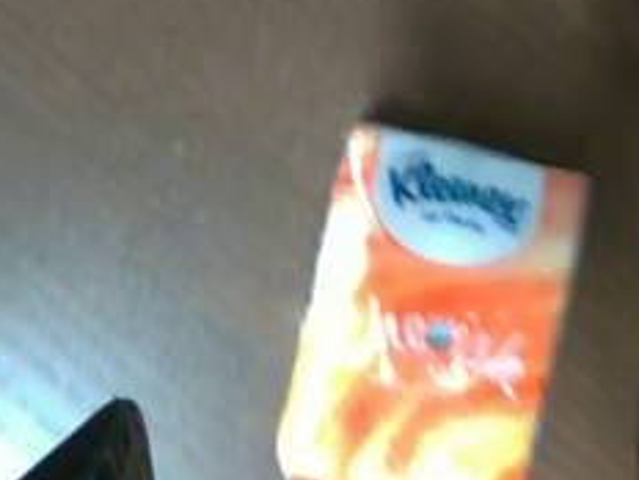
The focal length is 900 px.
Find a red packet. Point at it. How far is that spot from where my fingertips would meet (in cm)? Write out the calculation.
Where the fingertips would meet: at (369, 471), depth ≈ 9.5 cm
Red packet: at (450, 241), depth ≈ 18.7 cm
Ahead = object depth - fingertip depth = 18.7 - 9.5 = 9.2 cm
Right of the fingertips ≈ 1.7 cm
Down from the fingertips ≈ -1.4 cm
Distance = sqrt(ahead^2 + right^2 + down^2) = sqrt(9.2^2 + 1.7^2 + (-1.4)^2) = 9.5 cm
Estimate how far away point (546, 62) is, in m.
0.22
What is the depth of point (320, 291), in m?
0.19
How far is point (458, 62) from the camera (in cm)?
21.8
